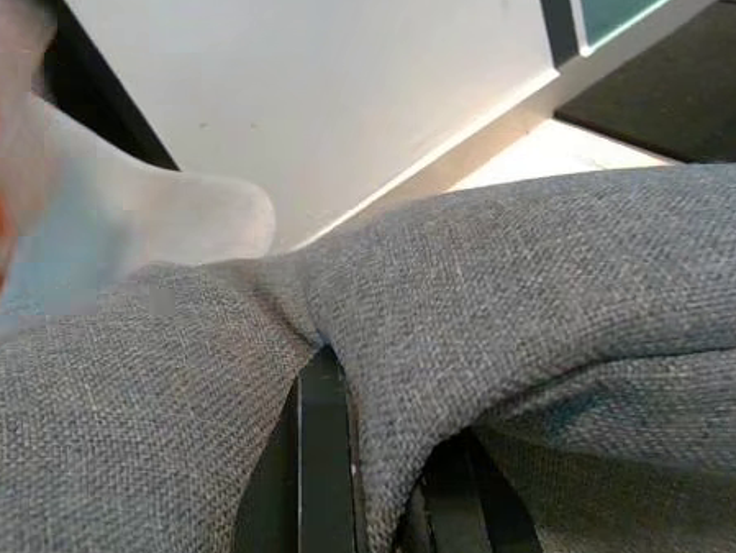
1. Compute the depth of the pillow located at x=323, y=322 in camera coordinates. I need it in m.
0.107 metres
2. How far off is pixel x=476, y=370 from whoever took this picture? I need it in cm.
7.7 centimetres
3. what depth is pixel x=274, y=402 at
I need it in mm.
100 millimetres
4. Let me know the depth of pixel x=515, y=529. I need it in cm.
7.2 centimetres
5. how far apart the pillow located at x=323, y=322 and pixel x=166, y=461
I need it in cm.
3.5 centimetres
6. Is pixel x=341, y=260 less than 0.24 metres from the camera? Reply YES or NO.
YES
